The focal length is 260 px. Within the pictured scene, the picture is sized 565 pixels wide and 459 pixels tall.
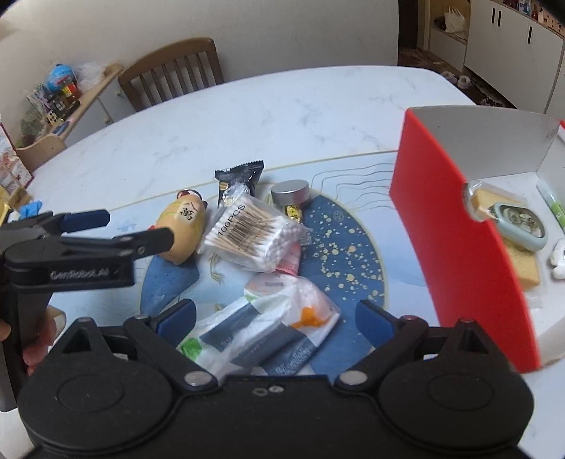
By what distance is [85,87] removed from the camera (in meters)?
0.77

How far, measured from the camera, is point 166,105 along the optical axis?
19.38 inches

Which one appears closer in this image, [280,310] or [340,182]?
[280,310]

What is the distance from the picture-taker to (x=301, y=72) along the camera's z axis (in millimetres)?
461

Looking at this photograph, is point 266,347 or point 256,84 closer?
point 266,347

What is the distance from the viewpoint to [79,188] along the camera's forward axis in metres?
0.41

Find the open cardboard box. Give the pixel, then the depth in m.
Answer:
(459,254), 0.153 m

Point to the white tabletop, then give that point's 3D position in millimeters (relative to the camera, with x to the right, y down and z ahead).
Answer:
(282, 117), at (8, -195, 381)

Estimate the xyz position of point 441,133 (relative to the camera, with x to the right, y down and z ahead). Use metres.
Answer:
(0.156, -0.102, 0.201)

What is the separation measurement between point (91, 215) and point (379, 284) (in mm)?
281

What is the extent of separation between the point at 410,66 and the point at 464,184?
8.935 feet

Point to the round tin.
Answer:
(291,192)

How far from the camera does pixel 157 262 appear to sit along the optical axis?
0.910 feet

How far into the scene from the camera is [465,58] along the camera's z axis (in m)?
1.52

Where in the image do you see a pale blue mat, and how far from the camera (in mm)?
[338, 240], 254 mm

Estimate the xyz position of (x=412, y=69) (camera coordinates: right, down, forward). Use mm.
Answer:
(297, -377, 430)

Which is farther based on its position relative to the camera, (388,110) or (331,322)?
(388,110)

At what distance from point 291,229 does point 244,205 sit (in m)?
0.06

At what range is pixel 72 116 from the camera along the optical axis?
24.87 inches

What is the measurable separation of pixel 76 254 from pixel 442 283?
0.26m

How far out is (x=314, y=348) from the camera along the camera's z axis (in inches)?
7.58
